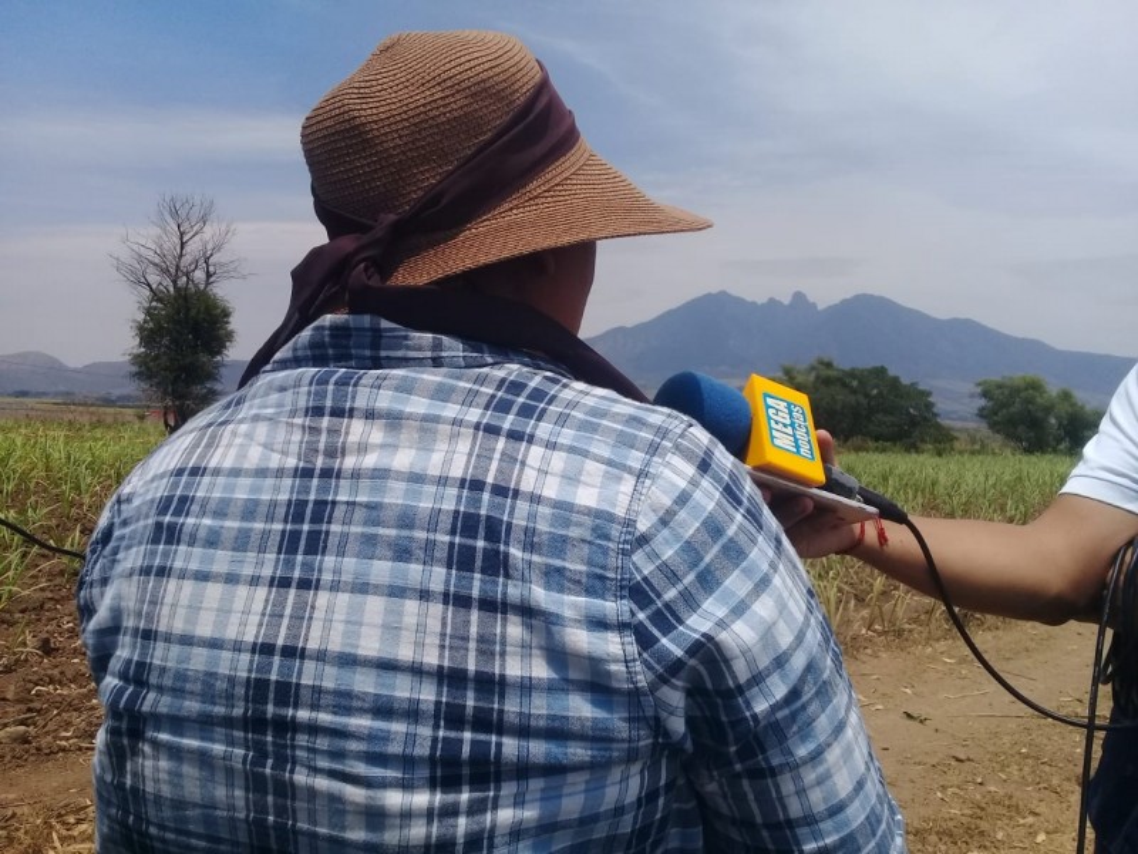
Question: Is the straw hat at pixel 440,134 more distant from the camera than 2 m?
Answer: no

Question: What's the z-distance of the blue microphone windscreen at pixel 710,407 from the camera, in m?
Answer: The z-distance from the camera to the blue microphone windscreen at pixel 710,407 is 1.283 m.

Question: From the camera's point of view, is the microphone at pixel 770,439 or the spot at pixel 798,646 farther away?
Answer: As for the spot at pixel 798,646 and the microphone at pixel 770,439, the farther away is the microphone at pixel 770,439.

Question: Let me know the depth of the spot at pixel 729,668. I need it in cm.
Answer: The range from the camera to the spot at pixel 729,668 is 102.8 cm.

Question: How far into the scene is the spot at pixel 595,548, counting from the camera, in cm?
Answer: The estimated depth of the spot at pixel 595,548 from the camera is 102.4 cm.

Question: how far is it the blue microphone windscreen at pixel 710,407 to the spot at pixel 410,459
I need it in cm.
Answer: Going straight from the blue microphone windscreen at pixel 710,407 to the spot at pixel 410,459 covers 31.6 cm.

